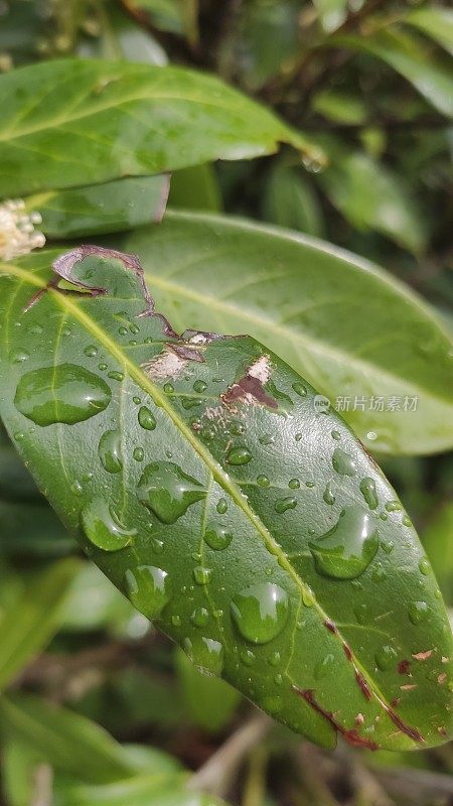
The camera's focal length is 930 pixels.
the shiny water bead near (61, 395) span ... 1.5 centimetres.
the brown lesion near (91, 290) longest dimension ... 2.5 centimetres.
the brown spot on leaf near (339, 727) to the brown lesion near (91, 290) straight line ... 8.0 centimetres.
